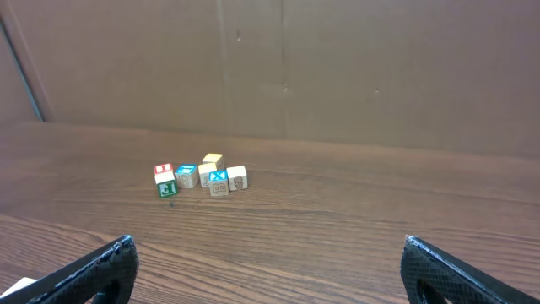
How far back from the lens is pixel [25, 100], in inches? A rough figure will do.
Depth: 36 in.
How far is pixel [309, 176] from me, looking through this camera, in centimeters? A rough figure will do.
Close to 50 cm.
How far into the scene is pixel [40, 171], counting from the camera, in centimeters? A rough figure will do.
56 cm, roughly.
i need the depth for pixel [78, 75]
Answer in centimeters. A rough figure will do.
Somewhere near 78 cm.
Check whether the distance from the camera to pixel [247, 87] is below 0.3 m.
no
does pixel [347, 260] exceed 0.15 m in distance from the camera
yes
